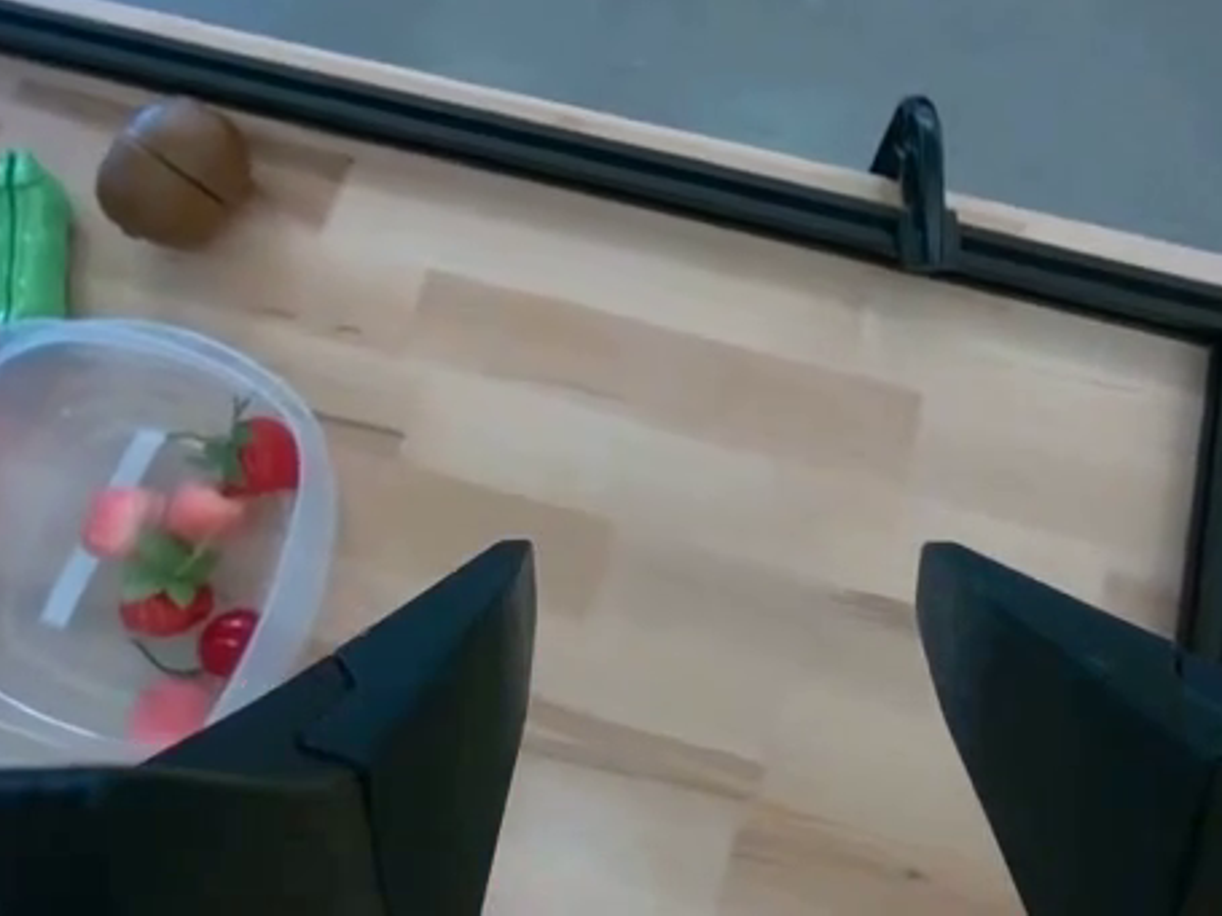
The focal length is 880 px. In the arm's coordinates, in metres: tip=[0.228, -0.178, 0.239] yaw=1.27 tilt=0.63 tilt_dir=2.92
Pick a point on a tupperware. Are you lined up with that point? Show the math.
Tupperware: at (71, 541)
Going straight down, the gripper lands at: (730, 643)
Offset right in the image ≈ -0.269 m
Offset up in the image ≈ 0.038 m
Image right, in the arm's axes = (cos(yaw), sin(yaw)) = (cos(1.27), sin(1.27)) = (0.296, 0.955)
Image up, in the arm's axes = (-sin(yaw), cos(yaw)) = (-0.955, 0.296)
Move = offset right · image right + offset up · image up = -0.269 · (0.296, 0.955) + 0.038 · (-0.955, 0.296) = (-0.116, -0.246) m
Target = tip + move = (0.228, -0.178) + (-0.116, -0.246) = (0.112, -0.424) m
Distance to move = √((-0.116)² + (-0.246)²) = 0.272 m
Lined up (within 0.02 m)? 0.272 ≥ 0.02, so no
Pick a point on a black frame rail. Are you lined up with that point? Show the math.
Black frame rail: at (1075, 286)
Going straight down, the gripper lands at: (730, 643)
Offset right in the image ≈ 0.147 m
Offset up in the image ≈ 0.147 m
Image right, in the arm's axes = (cos(yaw), sin(yaw)) = (cos(1.27), sin(1.27)) = (0.296, 0.955)
Image up, in the arm's axes = (-sin(yaw), cos(yaw)) = (-0.955, 0.296)
Move = offset right · image right + offset up · image up = 0.147 · (0.296, 0.955) + 0.147 · (-0.955, 0.296) = (-0.097, 0.184) m
Target = tip + move = (0.228, -0.178) + (-0.097, 0.184) = (0.131, 0.006) m
Distance to move = √((-0.097)² + 0.184²) = 0.208 m
Lined up (within 0.02 m)? 0.208 ≥ 0.02, so no
